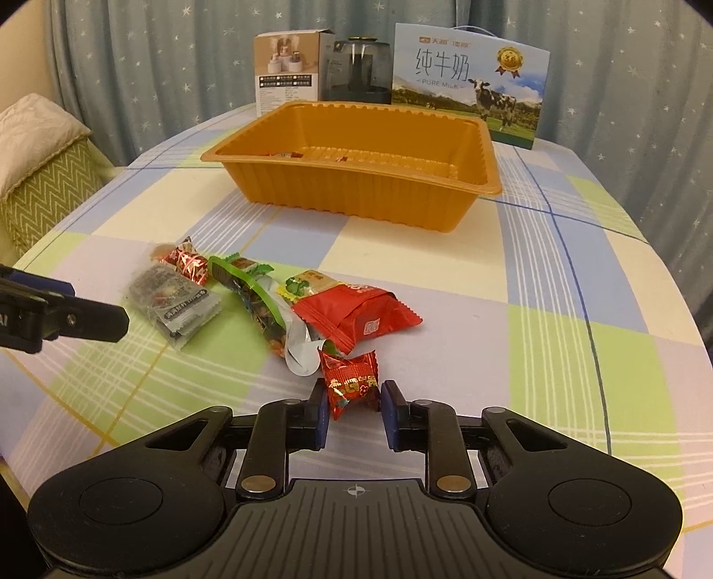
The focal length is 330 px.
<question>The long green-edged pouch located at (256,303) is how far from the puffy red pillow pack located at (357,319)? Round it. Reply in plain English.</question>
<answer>Around 6 centimetres.</answer>
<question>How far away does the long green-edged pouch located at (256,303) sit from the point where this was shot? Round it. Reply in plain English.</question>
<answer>Looks like 19 centimetres.</answer>
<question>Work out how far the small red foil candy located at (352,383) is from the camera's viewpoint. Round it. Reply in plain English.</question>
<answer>Depth: 14 centimetres.</answer>
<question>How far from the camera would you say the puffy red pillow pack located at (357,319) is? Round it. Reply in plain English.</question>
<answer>Somewhere near 18 centimetres.</answer>
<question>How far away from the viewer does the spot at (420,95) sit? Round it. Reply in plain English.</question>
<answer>Close to 50 centimetres.</answer>
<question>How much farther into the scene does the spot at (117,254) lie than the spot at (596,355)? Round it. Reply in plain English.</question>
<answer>The gap is 7 centimetres.</answer>
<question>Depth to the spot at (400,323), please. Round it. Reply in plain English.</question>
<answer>Approximately 21 centimetres.</answer>
